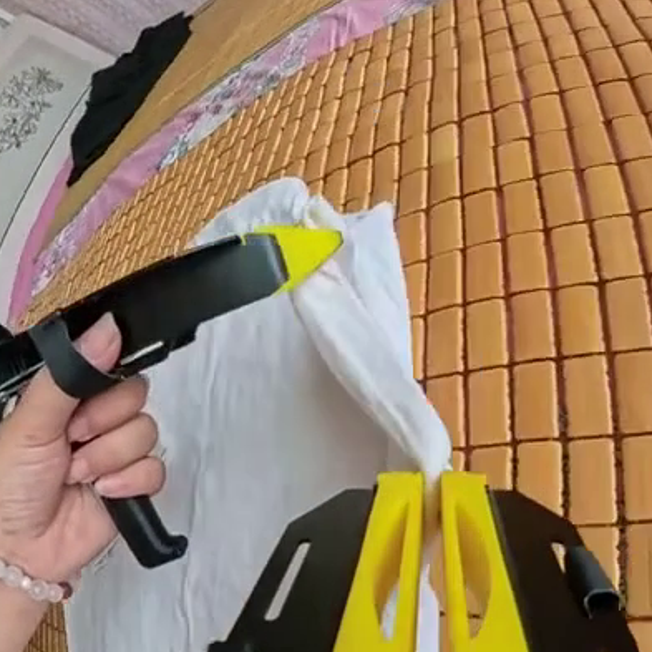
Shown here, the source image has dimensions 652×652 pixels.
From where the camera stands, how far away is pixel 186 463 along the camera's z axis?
0.377 metres

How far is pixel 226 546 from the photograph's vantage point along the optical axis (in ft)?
1.006

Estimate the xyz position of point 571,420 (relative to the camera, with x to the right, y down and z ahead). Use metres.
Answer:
(0.114, 0.040, 0.194)

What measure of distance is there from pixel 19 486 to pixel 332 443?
6.90 inches

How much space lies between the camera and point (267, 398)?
33.9cm

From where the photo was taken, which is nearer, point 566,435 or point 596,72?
point 566,435

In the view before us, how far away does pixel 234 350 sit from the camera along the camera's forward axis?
390 millimetres

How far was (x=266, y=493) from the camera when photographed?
30.1 cm

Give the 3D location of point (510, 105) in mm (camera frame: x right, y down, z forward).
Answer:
(124, -171, 319)

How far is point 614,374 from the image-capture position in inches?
7.55

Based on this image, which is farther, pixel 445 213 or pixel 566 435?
pixel 445 213

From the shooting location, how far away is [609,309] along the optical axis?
0.678 ft

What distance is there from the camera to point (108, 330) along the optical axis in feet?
0.608

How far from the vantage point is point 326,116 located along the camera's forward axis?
473 millimetres

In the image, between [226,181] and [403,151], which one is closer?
[403,151]

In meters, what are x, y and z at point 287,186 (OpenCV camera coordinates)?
(-0.036, -0.124, 0.419)

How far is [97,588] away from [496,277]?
0.466 metres

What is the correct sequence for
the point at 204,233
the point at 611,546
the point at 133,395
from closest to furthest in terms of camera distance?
the point at 611,546, the point at 133,395, the point at 204,233

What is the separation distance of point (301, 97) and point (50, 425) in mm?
478

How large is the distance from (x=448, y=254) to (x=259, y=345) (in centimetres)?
16.3

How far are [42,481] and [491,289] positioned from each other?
0.809ft

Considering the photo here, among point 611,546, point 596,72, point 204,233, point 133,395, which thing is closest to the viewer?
point 611,546

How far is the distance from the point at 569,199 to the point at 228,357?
0.281 metres
